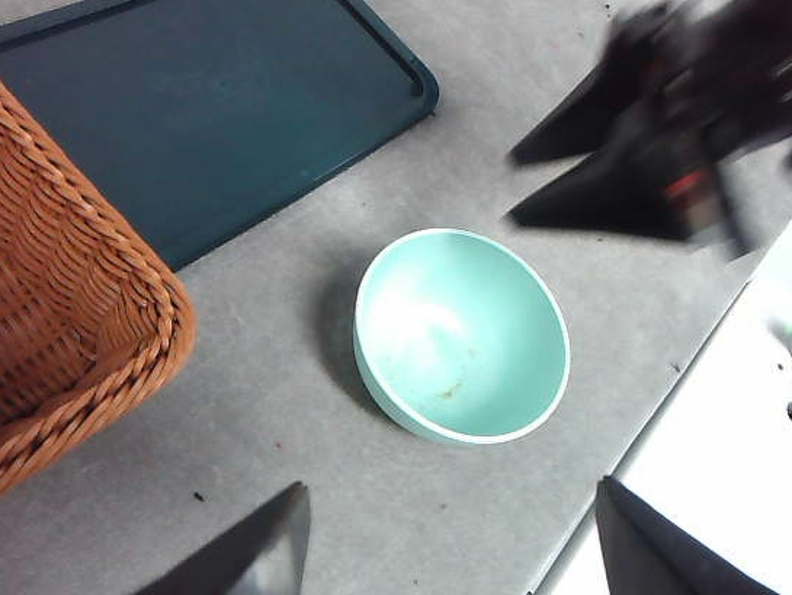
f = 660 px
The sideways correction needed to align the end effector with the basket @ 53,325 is 7.3in to the left.
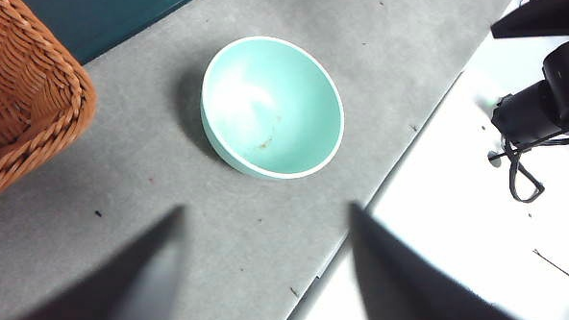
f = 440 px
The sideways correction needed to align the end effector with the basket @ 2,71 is 7.2in to the left.
